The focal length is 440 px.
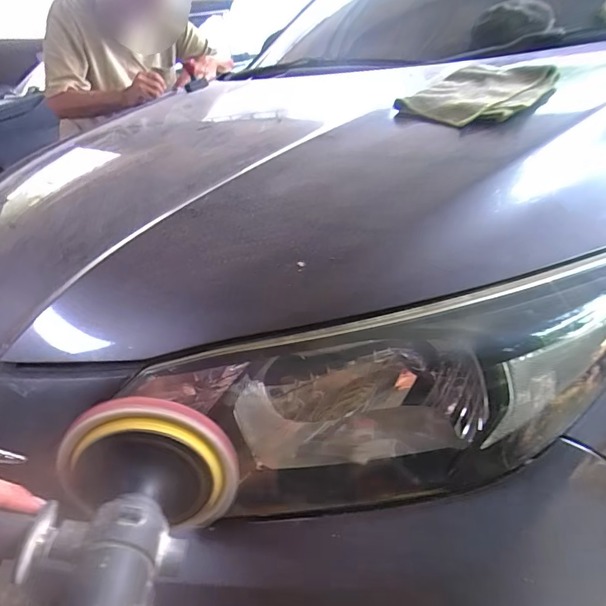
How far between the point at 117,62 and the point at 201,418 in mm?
1421

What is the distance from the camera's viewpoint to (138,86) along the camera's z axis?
1265 mm

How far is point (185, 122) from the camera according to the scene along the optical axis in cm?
113.6

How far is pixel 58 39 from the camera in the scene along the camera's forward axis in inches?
52.40

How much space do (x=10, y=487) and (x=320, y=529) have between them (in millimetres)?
240

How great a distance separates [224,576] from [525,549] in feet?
0.84

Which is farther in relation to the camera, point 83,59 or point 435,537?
point 83,59

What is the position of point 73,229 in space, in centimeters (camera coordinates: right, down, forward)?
(-66.9, -21.5, 127.0)

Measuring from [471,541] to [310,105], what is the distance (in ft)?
2.97

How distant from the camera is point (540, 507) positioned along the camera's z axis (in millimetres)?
345

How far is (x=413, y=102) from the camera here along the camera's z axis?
21.98 inches

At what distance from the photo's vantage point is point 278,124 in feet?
3.42

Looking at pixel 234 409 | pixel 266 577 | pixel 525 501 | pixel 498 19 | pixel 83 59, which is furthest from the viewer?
pixel 83 59

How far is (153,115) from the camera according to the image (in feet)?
3.99

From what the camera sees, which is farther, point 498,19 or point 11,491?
point 498,19

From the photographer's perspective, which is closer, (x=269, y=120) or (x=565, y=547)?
(x=565, y=547)

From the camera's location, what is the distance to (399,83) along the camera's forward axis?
0.81m

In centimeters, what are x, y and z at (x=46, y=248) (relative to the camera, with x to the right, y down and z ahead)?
(-74.4, -15.7, 126.7)

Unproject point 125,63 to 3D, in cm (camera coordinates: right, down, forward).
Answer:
(-56.7, -76.7, 139.7)

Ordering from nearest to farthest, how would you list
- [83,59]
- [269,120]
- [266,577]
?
[266,577], [269,120], [83,59]

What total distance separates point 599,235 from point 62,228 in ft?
4.30

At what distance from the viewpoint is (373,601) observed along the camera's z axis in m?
0.36

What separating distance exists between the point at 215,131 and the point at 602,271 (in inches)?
37.65
